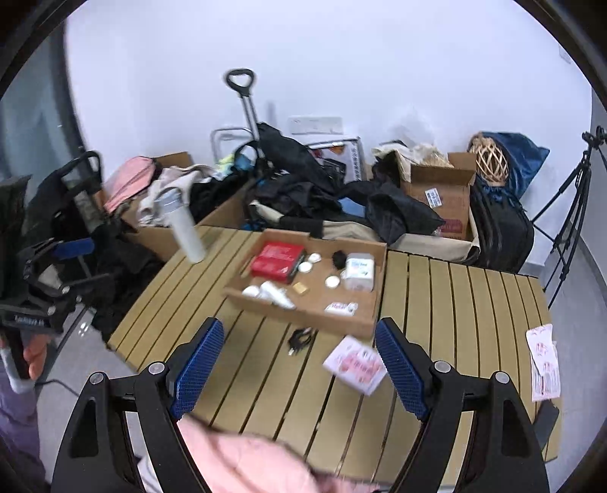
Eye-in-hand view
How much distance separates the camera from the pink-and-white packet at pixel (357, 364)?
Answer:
roughly 367 mm
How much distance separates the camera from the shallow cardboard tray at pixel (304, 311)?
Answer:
roughly 410 mm
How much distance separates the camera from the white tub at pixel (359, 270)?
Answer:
roughly 486 mm
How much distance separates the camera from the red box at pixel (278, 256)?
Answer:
roughly 560 mm
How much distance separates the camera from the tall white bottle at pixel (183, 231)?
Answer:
roughly 569 mm
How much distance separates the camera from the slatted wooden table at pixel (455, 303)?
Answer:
roughly 434 mm
